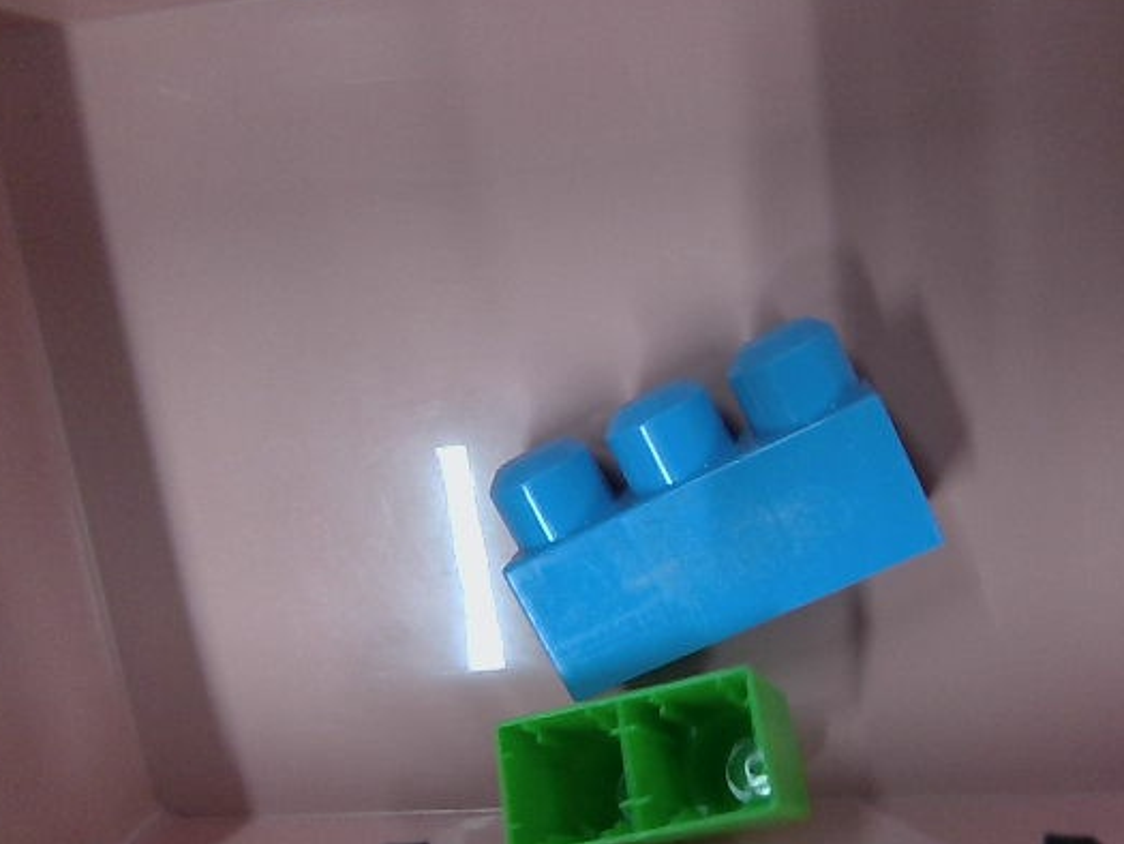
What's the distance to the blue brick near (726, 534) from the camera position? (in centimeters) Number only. 22.9
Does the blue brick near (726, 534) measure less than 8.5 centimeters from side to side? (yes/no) Yes.
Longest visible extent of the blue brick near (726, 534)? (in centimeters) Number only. 9.5
